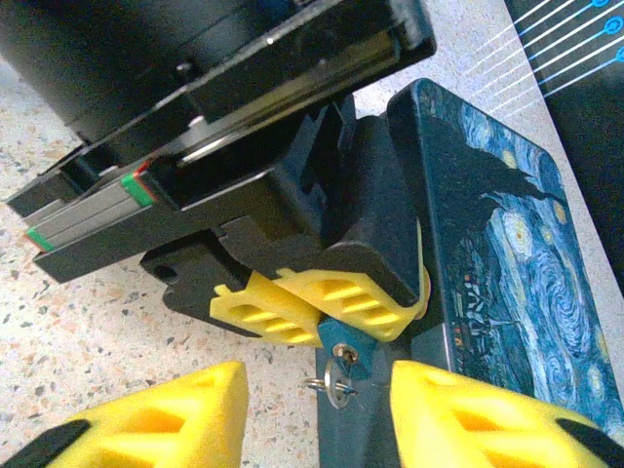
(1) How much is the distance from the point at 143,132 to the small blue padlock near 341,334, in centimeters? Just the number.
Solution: 7.5
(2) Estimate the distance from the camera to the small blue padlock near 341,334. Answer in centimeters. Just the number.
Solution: 11.1
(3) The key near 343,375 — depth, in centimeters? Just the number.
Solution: 11.8
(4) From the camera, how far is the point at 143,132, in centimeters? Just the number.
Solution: 6.6
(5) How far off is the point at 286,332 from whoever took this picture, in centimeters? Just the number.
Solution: 12.0
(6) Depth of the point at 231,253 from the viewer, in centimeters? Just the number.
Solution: 7.4
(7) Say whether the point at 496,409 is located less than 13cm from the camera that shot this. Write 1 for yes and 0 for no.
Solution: 1
